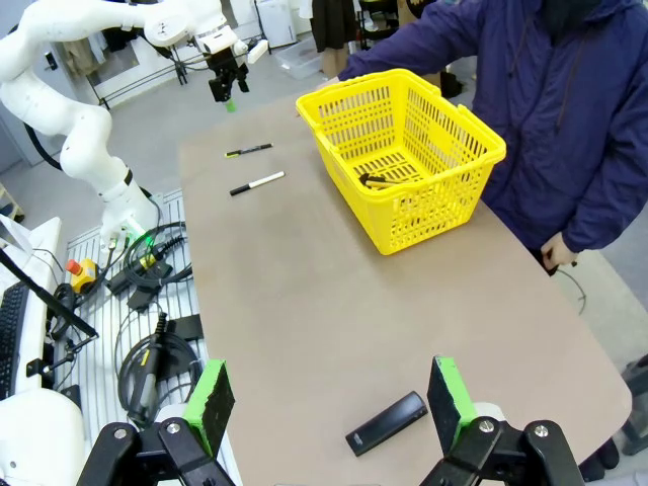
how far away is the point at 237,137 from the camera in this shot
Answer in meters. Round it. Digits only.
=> 1.00
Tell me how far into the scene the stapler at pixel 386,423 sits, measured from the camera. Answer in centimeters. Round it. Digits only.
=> 44
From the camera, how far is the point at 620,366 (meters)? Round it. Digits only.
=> 1.22
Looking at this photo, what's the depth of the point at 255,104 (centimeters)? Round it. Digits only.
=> 297
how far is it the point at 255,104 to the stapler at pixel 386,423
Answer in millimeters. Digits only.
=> 3022
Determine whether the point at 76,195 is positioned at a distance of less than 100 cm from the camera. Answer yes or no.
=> No.
